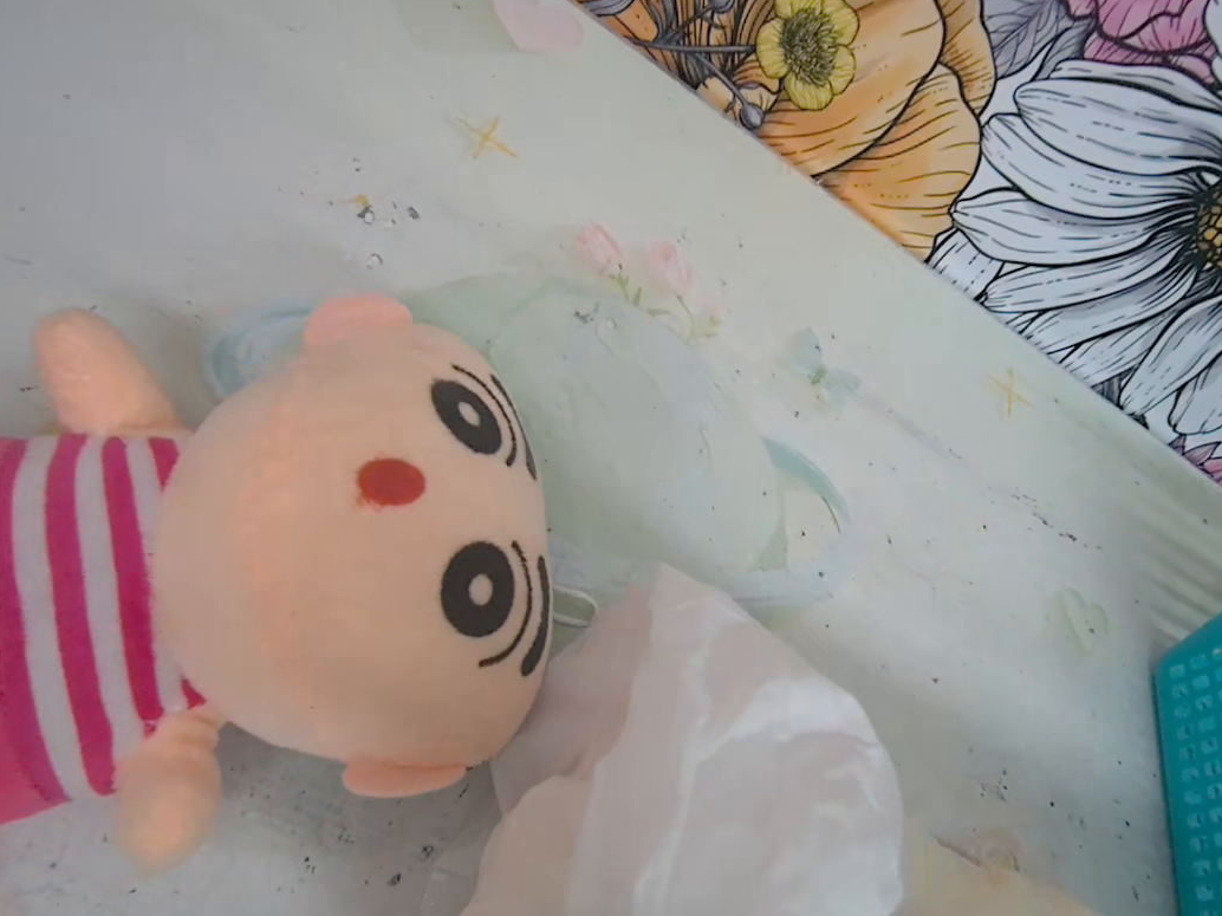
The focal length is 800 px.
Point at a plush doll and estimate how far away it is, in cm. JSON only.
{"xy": [27, 608], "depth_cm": 16.9}
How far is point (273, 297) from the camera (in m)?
0.292
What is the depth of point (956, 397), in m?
0.466
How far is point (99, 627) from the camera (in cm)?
17.4
